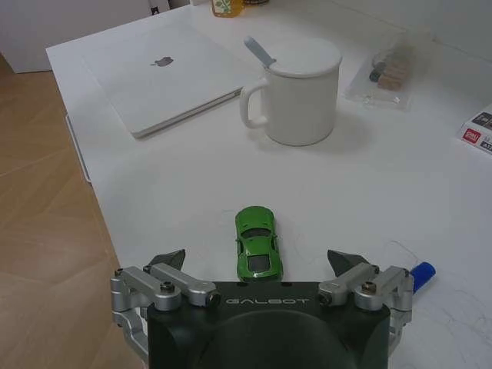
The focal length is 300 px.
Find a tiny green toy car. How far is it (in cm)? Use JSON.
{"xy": [255, 241], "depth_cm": 26.3}
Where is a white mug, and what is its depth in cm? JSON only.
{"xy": [297, 92], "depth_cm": 31.7}
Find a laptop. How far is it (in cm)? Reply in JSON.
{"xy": [165, 72], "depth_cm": 49.6}
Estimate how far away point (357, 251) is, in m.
0.276
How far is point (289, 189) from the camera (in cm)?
33.0
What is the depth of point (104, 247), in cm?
120.6
